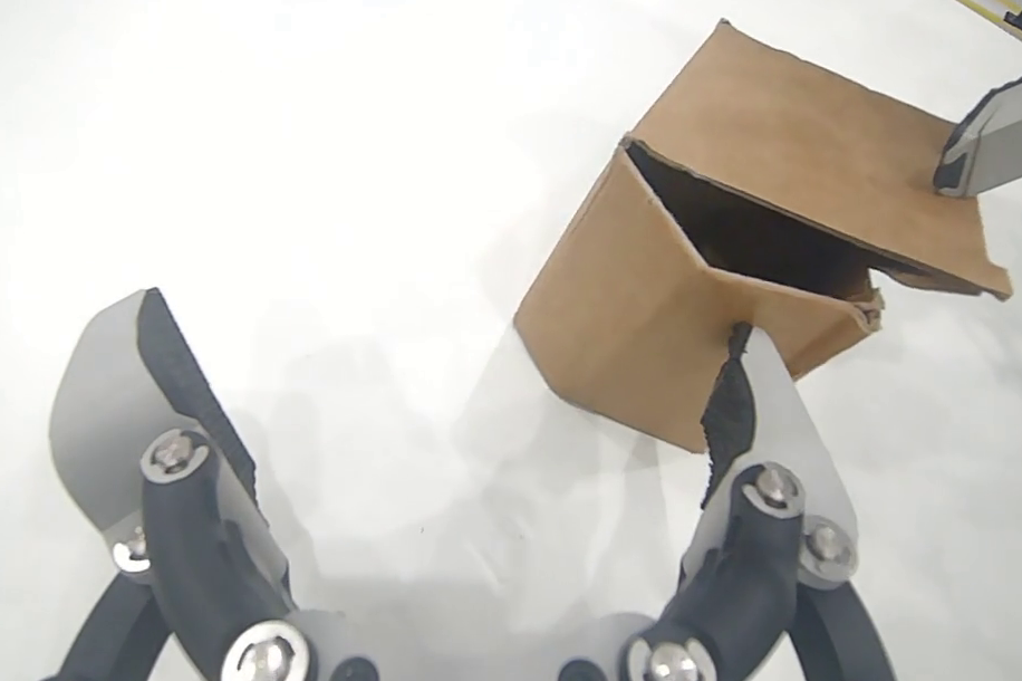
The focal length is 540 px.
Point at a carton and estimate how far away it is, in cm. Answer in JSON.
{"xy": [760, 194], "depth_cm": 11.1}
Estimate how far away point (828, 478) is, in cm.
8.4
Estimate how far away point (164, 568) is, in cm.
6.5
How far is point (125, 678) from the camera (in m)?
0.071
